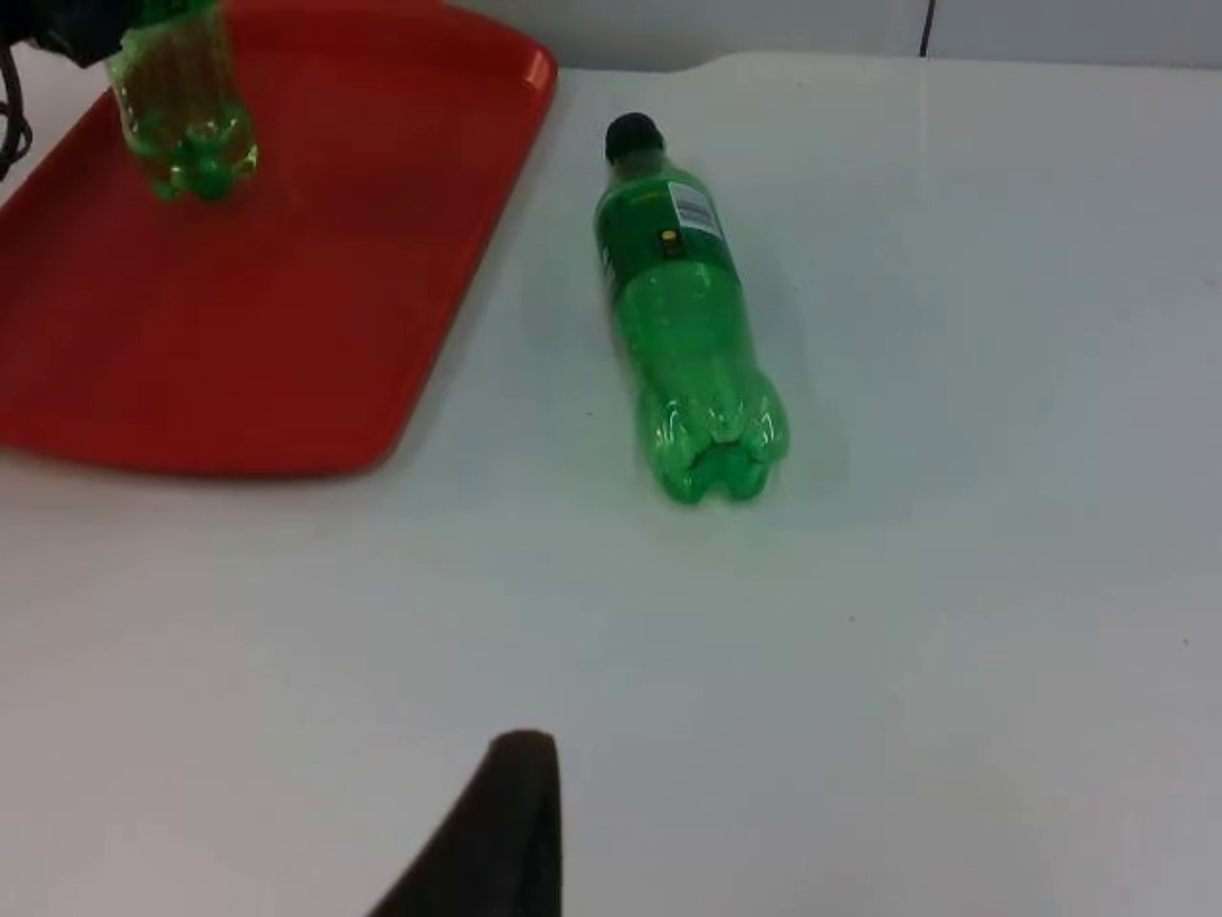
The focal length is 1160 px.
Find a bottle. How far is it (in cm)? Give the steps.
Pixel: (711, 415)
Edges: (619, 329), (742, 288)
Size in pixels = sqrt((742 - 619)^2 + (329 - 288)^2) = 130 px
Physical size: about 5.7 cm
Depth = focal length * physical size / size in pixels = 1160 * 5.7 / 130 = 50.9 cm
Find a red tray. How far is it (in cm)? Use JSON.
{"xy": [260, 333], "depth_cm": 56.7}
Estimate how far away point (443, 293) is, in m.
0.58
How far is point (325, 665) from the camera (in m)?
0.45
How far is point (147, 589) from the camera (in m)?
0.47
